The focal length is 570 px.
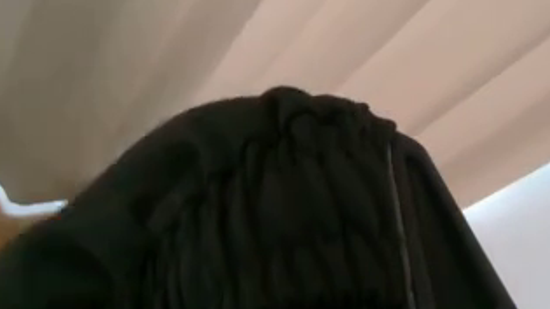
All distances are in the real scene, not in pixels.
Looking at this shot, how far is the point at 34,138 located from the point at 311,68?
1.901ft

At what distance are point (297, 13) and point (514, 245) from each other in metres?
0.606

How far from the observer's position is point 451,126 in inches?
36.69

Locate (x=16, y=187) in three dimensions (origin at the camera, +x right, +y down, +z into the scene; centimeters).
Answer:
(-55.3, 7.3, 126.6)

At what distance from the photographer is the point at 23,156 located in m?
1.171

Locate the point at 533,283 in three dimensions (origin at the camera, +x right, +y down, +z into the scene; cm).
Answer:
(45.7, 22.8, 95.8)

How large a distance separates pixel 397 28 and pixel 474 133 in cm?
27.2

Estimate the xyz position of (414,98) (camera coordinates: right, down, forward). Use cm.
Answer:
(22.2, -8.8, 88.5)

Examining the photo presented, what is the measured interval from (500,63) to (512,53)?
0.96 inches

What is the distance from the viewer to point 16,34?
3.038 ft

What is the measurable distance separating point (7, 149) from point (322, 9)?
73.6cm

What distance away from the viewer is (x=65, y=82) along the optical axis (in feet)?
3.157

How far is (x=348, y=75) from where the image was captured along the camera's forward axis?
2.824ft

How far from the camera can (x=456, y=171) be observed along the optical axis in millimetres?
1039

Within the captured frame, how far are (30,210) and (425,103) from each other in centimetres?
92.9

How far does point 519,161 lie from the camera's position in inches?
38.43

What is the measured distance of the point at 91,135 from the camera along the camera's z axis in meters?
1.086

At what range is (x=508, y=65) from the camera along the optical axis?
2.641ft
